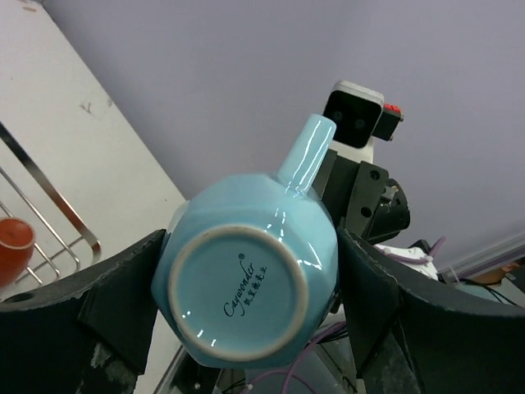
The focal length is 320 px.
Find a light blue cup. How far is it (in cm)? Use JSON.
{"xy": [243, 286], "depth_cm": 10.9}
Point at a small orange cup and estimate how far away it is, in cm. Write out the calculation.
Position in the image: (17, 233)
Edge pixels: (17, 218), (17, 277)
Size in pixels = 277 − 218 = 59 px
Physical size ≈ 6.0 cm
Distance = focal length × physical size ÷ size in pixels = 320 × 6.0 ÷ 59 = 32.5 cm
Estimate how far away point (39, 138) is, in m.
0.50
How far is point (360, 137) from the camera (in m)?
0.25
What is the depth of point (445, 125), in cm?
66.5
